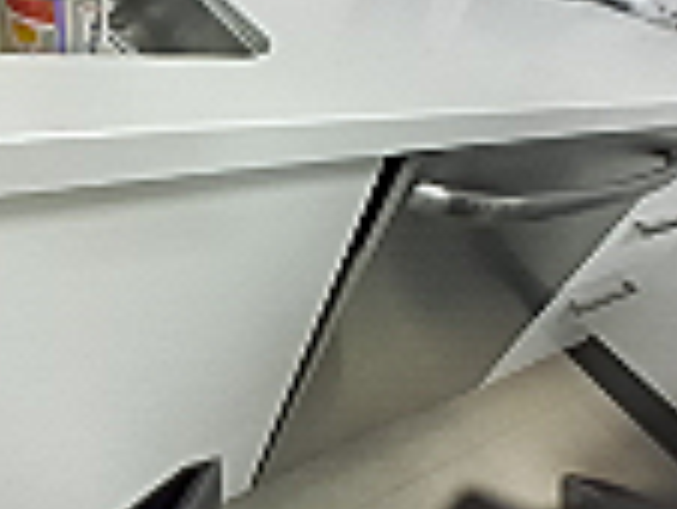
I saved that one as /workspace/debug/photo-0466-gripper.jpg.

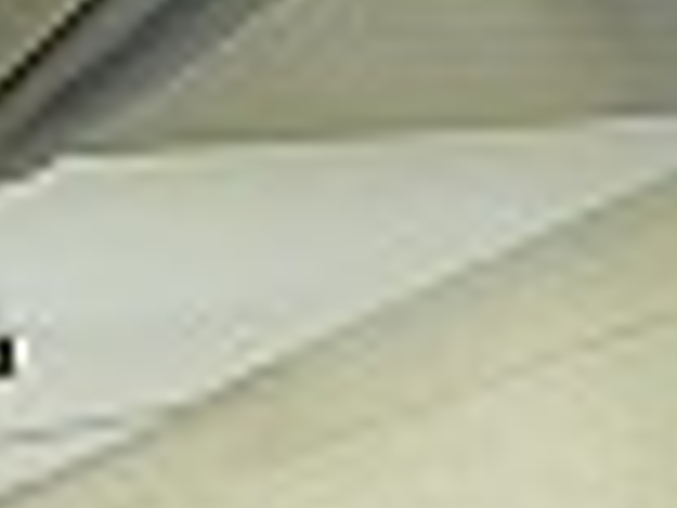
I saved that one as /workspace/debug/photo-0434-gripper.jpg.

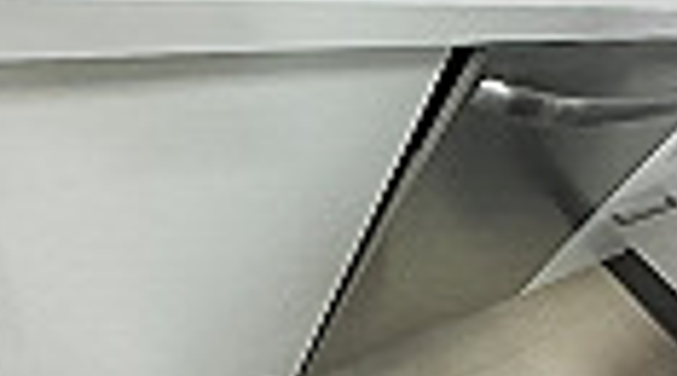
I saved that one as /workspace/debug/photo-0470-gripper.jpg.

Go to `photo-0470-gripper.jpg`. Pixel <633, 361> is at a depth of 137.1 cm.
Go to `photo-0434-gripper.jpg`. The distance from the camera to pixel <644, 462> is 110.5 cm.
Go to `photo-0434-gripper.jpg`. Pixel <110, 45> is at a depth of 24.2 cm.
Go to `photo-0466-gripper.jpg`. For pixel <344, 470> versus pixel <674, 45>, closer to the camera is pixel <674, 45>.
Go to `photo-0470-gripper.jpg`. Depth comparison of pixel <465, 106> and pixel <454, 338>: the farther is pixel <454, 338>.
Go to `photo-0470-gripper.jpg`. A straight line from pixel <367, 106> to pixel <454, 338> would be 93.6 cm long.
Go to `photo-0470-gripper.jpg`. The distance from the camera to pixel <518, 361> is 127.8 cm.
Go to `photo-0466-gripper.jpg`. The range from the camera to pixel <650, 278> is 145.8 cm.
